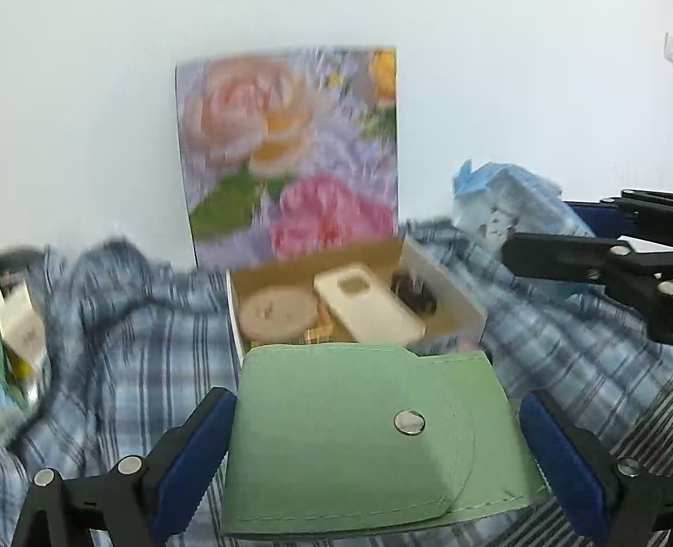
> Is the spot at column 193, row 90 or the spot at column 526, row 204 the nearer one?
the spot at column 526, row 204
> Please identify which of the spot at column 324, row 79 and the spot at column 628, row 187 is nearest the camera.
the spot at column 324, row 79
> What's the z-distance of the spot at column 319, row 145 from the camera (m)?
0.452 m
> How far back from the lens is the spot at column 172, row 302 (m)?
0.405 m
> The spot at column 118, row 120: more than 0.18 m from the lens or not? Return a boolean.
true
